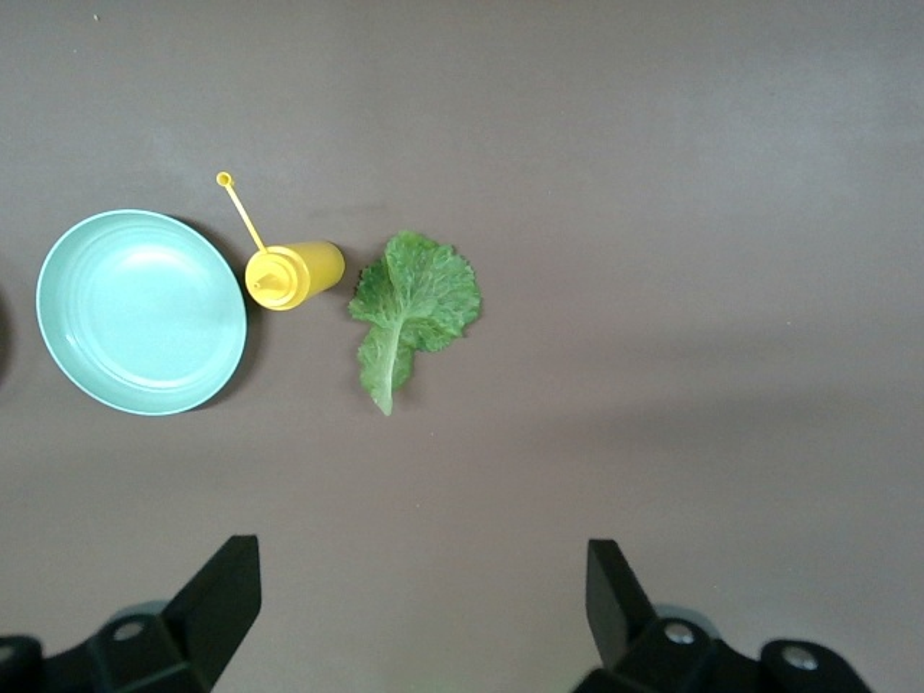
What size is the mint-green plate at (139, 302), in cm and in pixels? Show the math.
Actual size ≈ 19.9 cm
Opposite edges: (65, 235), (219, 389)
Size in pixels = √((219 − 65)² + (389 − 235)²) = 218 px
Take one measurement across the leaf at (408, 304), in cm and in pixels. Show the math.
Actual size ≈ 14.0 cm
Opposite edges: (358, 360), (456, 254)
Size in pixels = √((456 − 358)² + (360 − 254)²) = 144 px
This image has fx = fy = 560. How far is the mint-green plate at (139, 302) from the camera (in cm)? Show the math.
Depth = focal length × actual size ÷ size in pixels = 560 × 19.9 ÷ 218 = 51.1 cm
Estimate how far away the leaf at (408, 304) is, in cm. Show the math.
Depth = focal length × actual size ÷ size in pixels = 560 × 14.0 ÷ 144 = 54.4 cm
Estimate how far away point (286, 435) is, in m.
0.581
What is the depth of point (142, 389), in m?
0.559
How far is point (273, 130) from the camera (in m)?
0.520
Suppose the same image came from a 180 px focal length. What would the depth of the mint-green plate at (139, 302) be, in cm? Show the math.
Depth = focal length × actual size ÷ size in pixels = 180 × 19.9 ÷ 218 = 16.4 cm
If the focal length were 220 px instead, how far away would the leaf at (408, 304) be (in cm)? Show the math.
Depth = focal length × actual size ÷ size in pixels = 220 × 14.0 ÷ 144 = 21.4 cm
